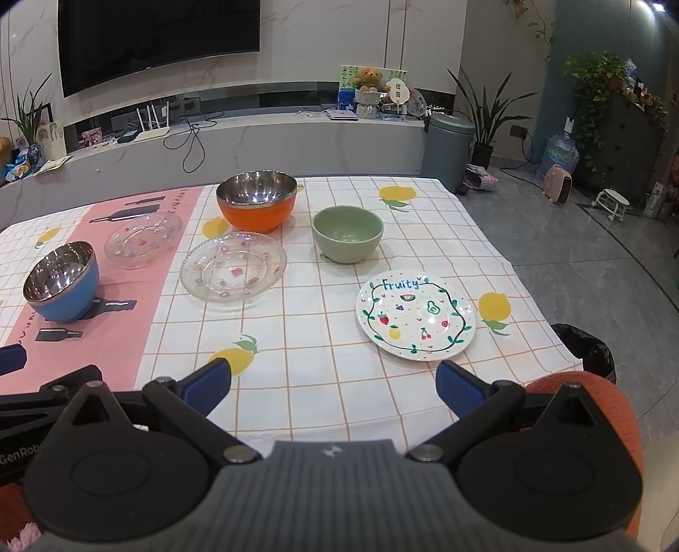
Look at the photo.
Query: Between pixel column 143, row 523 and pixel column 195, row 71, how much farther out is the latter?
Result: 1.328 metres.
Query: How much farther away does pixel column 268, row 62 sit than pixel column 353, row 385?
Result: 1.112 metres.
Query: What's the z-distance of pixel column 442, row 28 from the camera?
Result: 1.361 metres.
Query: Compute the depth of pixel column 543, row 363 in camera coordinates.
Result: 0.332 metres.
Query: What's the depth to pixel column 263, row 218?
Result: 0.461 metres.
